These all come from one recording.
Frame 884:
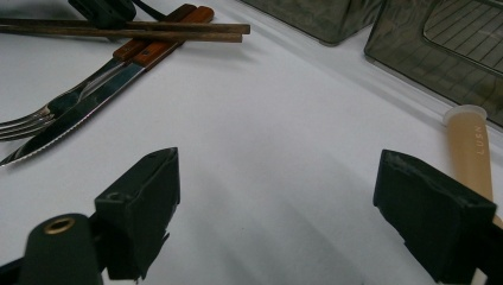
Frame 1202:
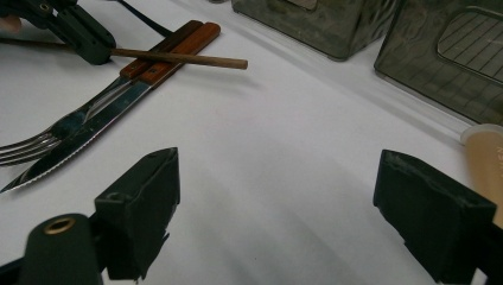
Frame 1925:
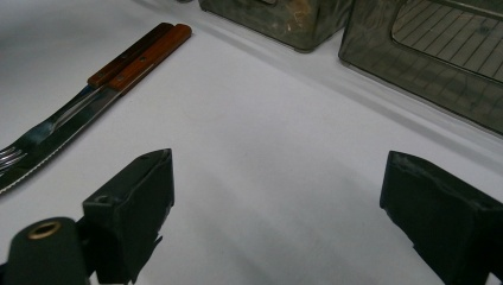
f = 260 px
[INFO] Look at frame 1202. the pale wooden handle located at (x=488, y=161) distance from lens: 5 inches.
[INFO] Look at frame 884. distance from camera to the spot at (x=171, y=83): 8 inches.
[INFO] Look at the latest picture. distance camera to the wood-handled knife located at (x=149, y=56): 9 inches.
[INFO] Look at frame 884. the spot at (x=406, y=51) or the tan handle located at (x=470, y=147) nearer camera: The tan handle located at (x=470, y=147).
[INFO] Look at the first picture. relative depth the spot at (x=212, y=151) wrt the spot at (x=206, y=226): 1 inch.
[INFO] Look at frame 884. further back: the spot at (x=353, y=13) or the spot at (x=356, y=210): The spot at (x=353, y=13).
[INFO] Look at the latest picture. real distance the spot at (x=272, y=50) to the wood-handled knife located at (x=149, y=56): 4 inches.
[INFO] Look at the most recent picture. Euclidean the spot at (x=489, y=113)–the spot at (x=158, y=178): 8 inches.
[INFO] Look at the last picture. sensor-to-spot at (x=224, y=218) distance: 5 inches.
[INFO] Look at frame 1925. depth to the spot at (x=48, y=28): 11 inches.
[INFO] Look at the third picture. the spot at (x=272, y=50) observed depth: 9 inches.
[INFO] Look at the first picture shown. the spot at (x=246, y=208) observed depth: 5 inches.
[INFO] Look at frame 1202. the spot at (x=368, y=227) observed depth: 5 inches.
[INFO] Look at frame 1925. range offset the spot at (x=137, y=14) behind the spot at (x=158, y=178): 8 inches.
